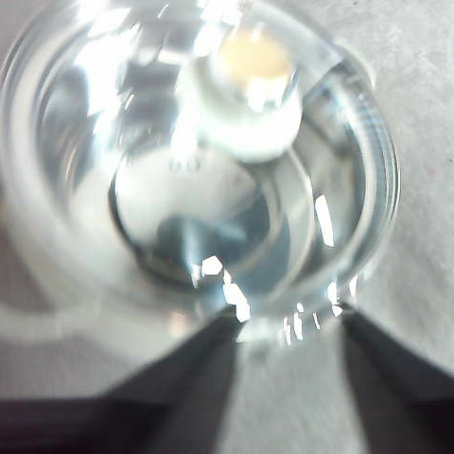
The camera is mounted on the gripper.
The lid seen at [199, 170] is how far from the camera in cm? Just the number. 34.6
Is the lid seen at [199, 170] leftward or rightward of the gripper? left
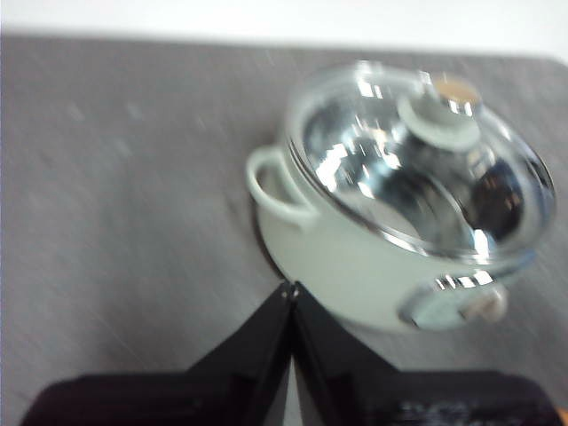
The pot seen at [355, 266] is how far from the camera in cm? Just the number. 30.2
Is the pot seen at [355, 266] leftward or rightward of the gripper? right
